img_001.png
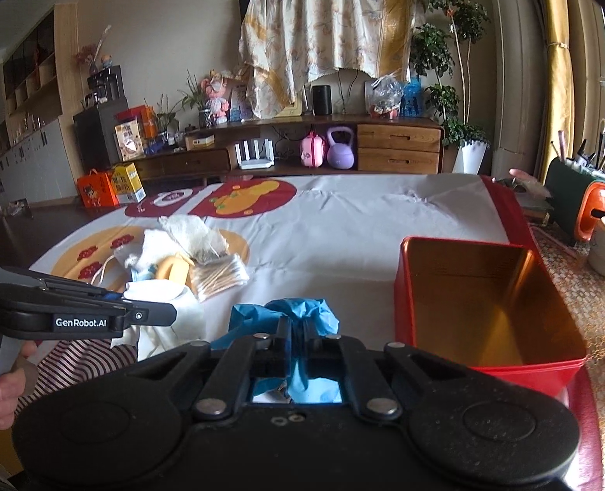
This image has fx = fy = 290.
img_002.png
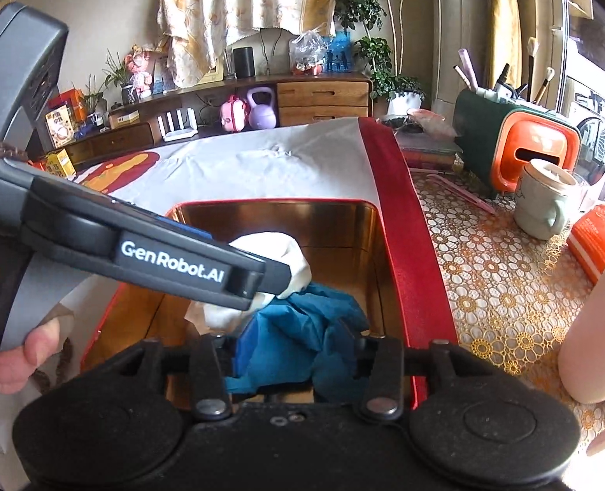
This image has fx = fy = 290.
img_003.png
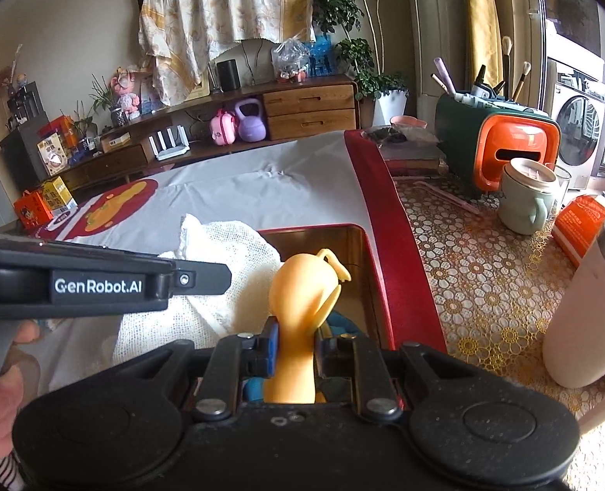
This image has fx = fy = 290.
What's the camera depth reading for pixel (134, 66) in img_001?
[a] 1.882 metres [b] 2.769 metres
[a] 1.882 metres

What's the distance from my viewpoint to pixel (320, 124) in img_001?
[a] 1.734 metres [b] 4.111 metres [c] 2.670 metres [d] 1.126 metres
[a] 1.734 metres

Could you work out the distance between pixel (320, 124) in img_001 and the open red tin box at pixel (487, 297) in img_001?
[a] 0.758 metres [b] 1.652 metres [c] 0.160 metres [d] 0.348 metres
[b] 1.652 metres

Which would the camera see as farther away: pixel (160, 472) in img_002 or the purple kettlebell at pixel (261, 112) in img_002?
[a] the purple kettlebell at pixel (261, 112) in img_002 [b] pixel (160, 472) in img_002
[a] the purple kettlebell at pixel (261, 112) in img_002

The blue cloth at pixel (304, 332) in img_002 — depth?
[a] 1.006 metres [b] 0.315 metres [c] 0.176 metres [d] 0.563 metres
[c] 0.176 metres

